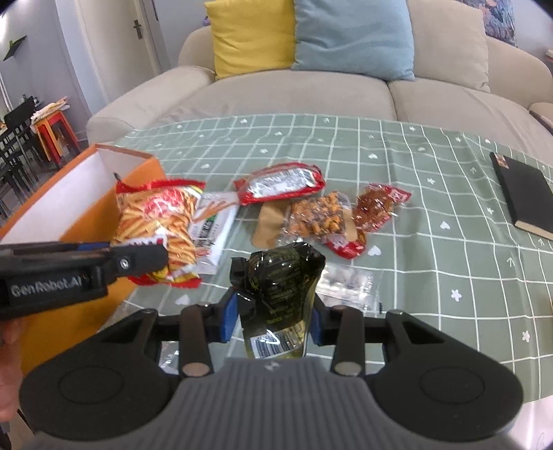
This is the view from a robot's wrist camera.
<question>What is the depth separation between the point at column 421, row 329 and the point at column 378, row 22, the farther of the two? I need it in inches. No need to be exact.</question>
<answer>21 inches.</answer>
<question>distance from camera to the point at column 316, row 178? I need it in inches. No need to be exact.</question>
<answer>13 inches.</answer>
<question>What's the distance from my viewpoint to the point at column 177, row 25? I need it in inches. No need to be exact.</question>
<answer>43 inches.</answer>
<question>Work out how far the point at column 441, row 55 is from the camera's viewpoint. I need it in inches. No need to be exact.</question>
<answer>24 inches.</answer>
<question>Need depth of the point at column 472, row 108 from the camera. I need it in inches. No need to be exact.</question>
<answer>19 inches.</answer>
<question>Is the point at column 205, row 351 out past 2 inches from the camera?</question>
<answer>Yes.</answer>
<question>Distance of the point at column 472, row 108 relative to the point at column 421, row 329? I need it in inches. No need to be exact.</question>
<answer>30 inches.</answer>
